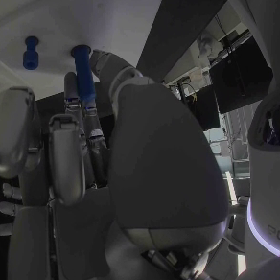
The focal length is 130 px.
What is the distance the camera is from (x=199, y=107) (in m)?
1.260

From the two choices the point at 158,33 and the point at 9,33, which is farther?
the point at 158,33

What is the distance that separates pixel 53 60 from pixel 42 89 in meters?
0.073

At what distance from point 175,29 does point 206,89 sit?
125.7 cm

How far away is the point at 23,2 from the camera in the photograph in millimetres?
38

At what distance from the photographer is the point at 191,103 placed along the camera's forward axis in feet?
4.404

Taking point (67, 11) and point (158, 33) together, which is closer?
point (67, 11)

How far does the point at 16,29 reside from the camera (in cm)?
5.0

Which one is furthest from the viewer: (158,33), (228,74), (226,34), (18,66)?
(228,74)

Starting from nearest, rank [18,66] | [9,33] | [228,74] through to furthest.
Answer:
[9,33]
[18,66]
[228,74]

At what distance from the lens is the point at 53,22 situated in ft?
0.212

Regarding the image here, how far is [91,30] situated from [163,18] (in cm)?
8.0

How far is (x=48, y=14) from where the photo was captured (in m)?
0.057

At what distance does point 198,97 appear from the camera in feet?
4.148

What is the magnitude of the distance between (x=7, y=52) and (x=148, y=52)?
0.590 feet

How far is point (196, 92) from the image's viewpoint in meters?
1.285

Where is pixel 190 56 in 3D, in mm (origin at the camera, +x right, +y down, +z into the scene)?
(484, -585, 1047)

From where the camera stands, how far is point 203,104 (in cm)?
122.4

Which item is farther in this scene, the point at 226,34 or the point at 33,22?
the point at 226,34

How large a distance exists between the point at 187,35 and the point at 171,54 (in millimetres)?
51

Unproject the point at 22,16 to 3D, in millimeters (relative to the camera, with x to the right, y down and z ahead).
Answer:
(-79, -65, 46)

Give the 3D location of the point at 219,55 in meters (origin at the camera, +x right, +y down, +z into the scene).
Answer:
(0.694, -0.526, 0.898)

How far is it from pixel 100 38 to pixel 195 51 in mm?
1162
